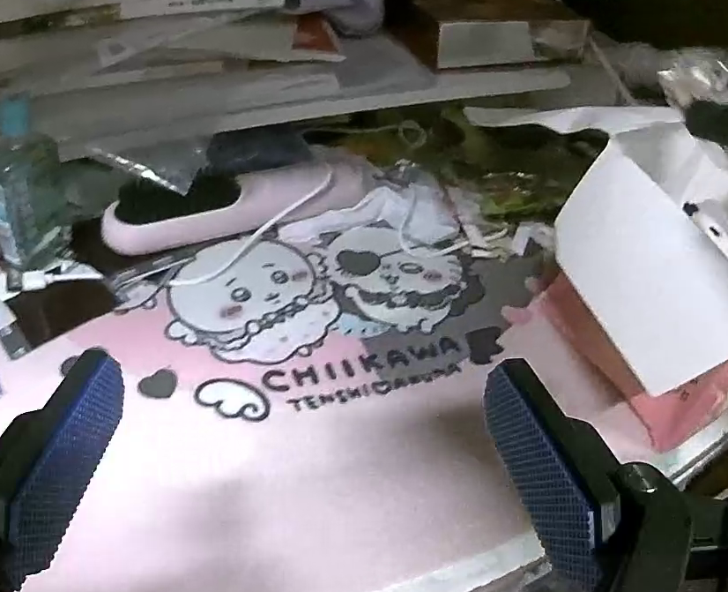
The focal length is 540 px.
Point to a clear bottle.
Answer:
(20, 191)

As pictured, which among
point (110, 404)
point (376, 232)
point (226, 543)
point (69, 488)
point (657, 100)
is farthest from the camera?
point (657, 100)

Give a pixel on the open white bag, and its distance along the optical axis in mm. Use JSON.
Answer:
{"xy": [660, 269], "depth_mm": 243}

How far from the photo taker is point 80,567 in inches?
7.76

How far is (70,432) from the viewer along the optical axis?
0.09m

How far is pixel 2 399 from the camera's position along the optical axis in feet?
0.79

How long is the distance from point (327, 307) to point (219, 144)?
159 mm

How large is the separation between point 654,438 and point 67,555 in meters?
0.33

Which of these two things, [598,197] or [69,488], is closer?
[69,488]

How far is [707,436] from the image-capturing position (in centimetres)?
31.3

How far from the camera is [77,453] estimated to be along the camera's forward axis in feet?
0.30

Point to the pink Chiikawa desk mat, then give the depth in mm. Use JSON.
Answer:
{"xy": [298, 463], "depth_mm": 263}

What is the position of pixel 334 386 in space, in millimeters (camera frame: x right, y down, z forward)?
(-16, 51, 301)

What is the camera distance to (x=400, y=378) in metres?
0.31

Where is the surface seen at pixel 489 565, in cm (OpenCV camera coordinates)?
(6.4, 13.3, 24.0)

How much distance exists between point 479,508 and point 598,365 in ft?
0.45

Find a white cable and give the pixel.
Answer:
(226, 258)

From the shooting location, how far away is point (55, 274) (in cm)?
30.4

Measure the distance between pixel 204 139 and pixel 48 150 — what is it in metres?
0.11

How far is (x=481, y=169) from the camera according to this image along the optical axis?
0.48 m

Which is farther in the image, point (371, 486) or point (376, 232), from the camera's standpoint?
point (376, 232)
